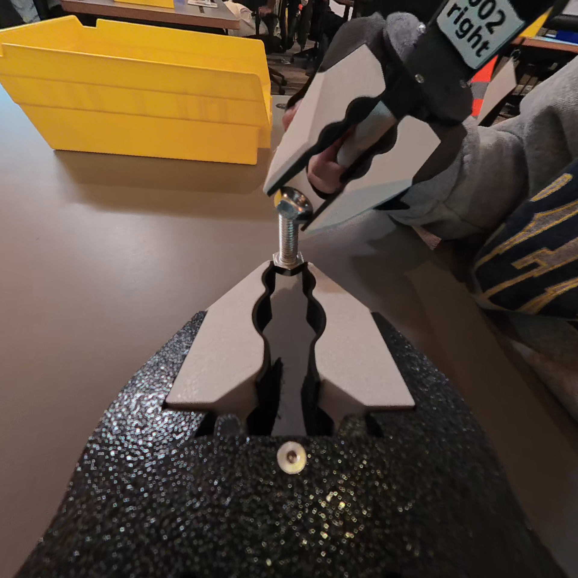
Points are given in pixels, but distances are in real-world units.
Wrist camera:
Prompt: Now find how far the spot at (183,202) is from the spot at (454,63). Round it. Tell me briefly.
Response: Somewhere around 0.26m.

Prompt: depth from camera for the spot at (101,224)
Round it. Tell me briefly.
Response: Approximately 0.24m.

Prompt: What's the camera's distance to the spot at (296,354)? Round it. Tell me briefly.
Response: Estimated at 0.18m.

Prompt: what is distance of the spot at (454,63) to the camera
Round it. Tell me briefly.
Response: Looks like 0.15m.

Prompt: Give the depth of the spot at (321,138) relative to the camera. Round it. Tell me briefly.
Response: Depth: 0.11m.

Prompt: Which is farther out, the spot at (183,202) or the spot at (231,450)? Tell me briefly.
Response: The spot at (183,202).

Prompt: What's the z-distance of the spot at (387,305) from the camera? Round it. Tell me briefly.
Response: The spot at (387,305) sits about 0.22m away.

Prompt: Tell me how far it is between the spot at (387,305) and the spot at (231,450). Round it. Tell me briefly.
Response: 0.19m

